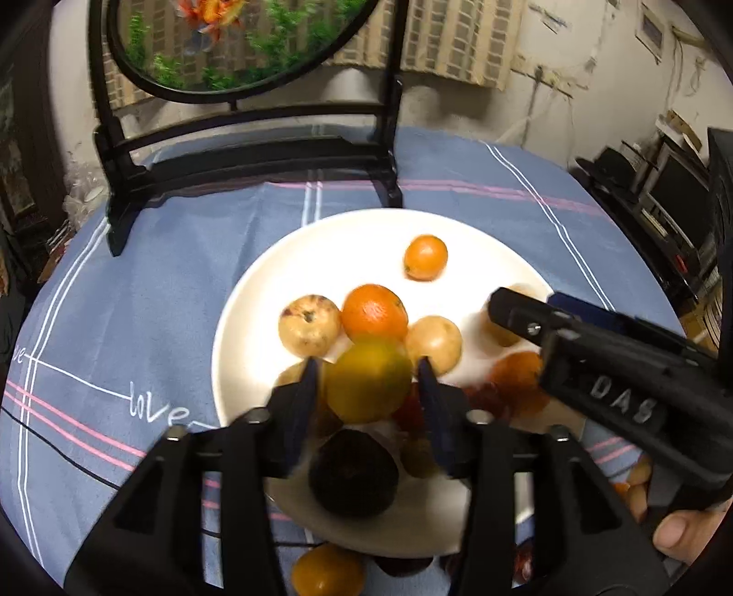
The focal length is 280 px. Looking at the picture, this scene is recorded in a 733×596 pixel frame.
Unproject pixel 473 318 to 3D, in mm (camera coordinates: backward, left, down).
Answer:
(-210, -85, 22)

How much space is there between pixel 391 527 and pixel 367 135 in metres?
0.497

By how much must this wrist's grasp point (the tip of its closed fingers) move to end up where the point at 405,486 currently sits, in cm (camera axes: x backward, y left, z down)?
(0.0, -2.3, 7.7)

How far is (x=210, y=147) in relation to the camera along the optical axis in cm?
36.7

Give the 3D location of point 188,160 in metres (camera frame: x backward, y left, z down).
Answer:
(-0.258, 0.210, -0.154)

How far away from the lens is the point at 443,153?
1.286 ft

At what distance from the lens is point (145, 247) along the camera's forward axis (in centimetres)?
23.7

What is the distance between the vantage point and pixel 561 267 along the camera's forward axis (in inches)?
10.08

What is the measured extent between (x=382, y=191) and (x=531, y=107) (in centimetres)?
96.1

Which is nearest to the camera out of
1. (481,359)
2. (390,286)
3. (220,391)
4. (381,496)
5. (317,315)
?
(381,496)

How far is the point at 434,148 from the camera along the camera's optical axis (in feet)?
1.319

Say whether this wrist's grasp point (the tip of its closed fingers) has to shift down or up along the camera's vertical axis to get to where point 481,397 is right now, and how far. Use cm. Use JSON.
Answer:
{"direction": "down", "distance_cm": 2.1}

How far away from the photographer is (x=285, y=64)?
206 millimetres

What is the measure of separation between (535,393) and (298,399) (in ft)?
0.445

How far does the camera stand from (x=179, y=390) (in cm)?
15.1

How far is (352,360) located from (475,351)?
0.365 feet

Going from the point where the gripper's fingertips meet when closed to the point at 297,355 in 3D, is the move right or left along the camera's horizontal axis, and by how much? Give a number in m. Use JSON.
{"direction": "left", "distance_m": 0.042}

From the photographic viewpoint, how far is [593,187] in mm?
840

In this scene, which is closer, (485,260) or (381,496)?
(381,496)

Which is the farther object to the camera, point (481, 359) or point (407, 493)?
point (481, 359)

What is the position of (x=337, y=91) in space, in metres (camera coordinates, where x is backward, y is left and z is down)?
(-0.744, 0.094, -0.644)

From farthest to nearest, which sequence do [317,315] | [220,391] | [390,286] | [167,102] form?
1. [167,102]
2. [390,286]
3. [317,315]
4. [220,391]

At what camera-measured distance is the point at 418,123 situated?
2.798 feet

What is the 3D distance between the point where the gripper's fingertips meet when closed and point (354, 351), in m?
0.010

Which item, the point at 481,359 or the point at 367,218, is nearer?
the point at 481,359

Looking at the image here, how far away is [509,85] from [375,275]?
1.008 m

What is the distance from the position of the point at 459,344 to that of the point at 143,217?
1.270 feet
